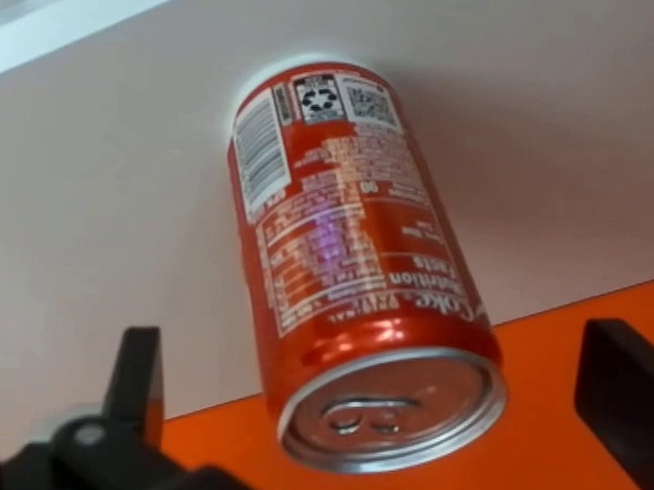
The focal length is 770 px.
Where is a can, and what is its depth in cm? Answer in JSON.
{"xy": [375, 339], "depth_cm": 15.8}
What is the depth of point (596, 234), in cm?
29.3
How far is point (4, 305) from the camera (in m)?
0.295
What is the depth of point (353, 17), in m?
0.215
